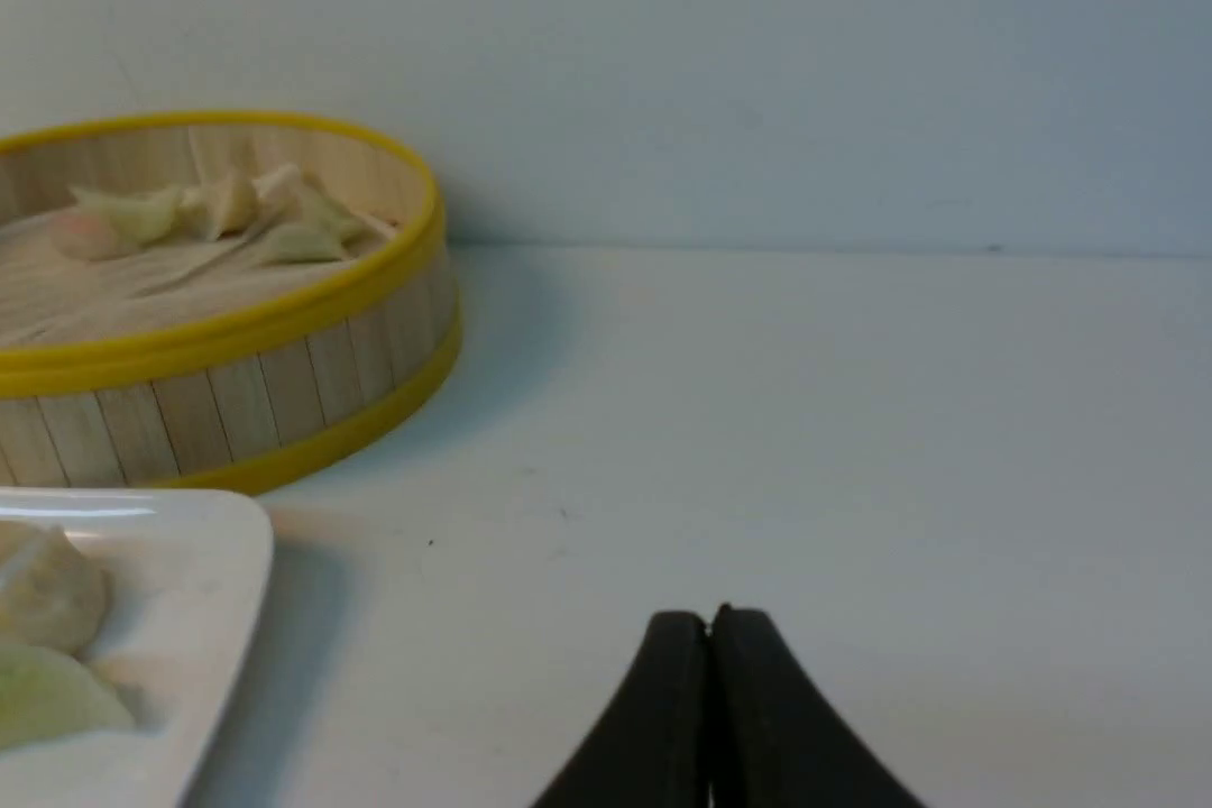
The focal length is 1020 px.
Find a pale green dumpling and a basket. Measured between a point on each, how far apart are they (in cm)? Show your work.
Pale green dumpling: at (19, 694), depth ≈ 28.6 cm
Basket: at (233, 400), depth ≈ 36.1 cm
Offset across the image ≈ 8.8 cm
Depth offset = 36.1 - 28.6 = 7.5 cm
Distance = sqrt(offset across the image^2 + depth offset^2) = sqrt(8.8^2 + 7.5^2) = 11.6 cm
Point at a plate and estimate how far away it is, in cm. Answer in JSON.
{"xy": [178, 542], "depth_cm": 34.0}
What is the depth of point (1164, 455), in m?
0.40
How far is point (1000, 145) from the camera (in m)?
0.53
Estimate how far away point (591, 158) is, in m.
0.54
